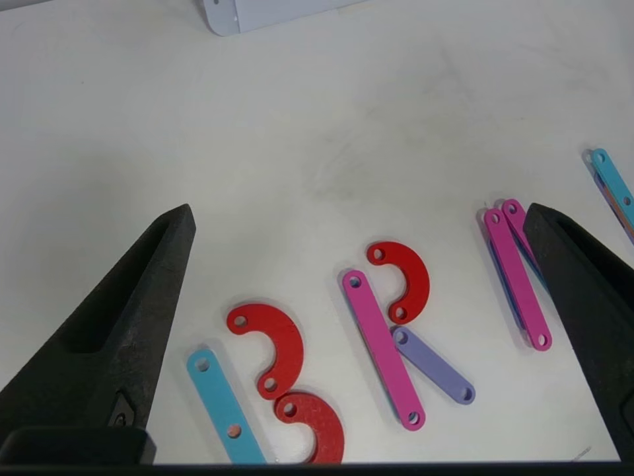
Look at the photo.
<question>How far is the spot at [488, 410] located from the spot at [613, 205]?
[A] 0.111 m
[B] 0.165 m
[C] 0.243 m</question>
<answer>[C]</answer>
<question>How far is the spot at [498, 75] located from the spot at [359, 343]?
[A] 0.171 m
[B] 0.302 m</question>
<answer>[B]</answer>
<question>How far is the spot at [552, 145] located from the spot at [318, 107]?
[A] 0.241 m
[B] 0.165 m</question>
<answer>[A]</answer>
